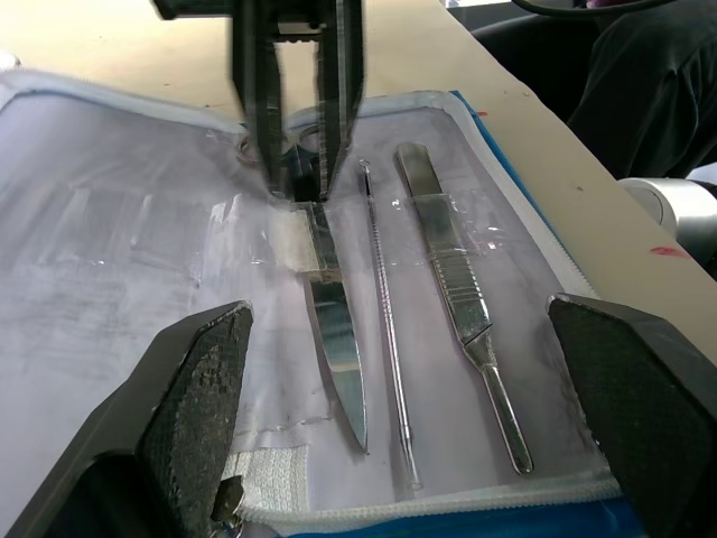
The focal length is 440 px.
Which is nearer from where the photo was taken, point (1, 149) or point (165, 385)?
point (165, 385)

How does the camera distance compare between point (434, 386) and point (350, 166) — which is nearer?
point (434, 386)

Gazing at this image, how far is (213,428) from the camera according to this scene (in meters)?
0.07

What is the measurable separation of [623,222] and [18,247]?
0.17m

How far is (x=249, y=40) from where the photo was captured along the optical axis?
0.439 feet

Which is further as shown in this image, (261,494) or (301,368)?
(301,368)

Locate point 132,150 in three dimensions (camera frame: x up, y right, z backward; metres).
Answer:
(0.043, -0.083, -0.161)

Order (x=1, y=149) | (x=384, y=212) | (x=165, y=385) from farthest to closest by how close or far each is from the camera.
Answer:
(x=1, y=149) > (x=384, y=212) > (x=165, y=385)

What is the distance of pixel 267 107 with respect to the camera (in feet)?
0.44

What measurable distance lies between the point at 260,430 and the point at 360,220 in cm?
6.7

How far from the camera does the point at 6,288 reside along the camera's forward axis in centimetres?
11.2

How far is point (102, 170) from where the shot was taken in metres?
0.15

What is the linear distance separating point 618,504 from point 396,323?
54mm

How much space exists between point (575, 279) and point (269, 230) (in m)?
0.09

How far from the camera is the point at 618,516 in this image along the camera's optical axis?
74mm

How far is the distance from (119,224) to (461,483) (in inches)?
4.60

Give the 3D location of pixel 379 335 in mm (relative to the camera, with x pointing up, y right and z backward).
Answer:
(-16, 5, -102)

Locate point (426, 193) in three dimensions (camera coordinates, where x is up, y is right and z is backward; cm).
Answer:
(2.3, 2.1, -13.8)

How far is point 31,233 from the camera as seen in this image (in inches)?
5.06

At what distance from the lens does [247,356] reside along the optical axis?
0.10 meters

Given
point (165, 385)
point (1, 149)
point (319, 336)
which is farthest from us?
point (1, 149)

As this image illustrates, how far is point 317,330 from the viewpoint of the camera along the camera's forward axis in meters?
0.10

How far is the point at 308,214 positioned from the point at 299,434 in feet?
0.23
